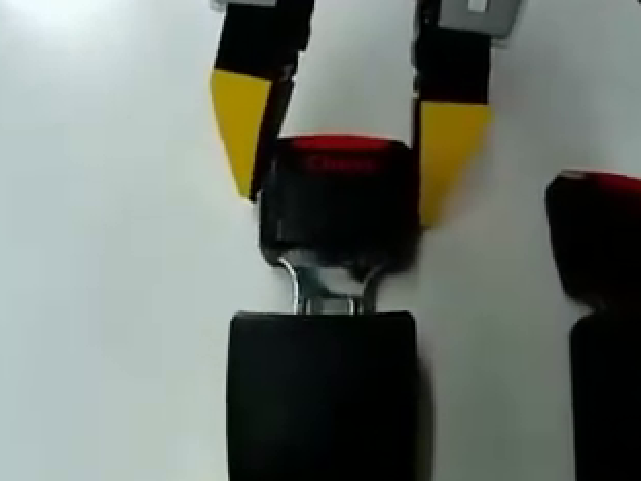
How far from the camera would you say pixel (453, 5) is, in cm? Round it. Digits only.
11
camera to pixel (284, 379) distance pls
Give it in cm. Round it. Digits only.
10
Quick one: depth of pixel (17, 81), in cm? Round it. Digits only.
24
